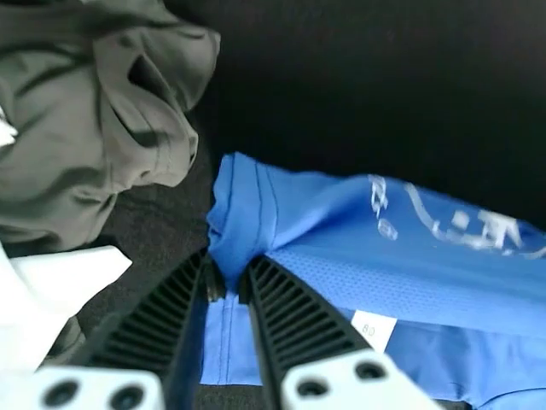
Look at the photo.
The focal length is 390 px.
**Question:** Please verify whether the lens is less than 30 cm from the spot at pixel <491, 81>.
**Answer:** yes

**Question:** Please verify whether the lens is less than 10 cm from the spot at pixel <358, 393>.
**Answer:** yes

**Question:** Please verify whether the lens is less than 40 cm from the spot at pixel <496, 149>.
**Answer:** yes

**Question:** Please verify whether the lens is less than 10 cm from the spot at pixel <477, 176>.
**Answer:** no

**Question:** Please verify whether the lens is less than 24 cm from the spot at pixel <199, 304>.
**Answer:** yes

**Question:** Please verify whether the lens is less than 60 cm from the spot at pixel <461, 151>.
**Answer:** yes

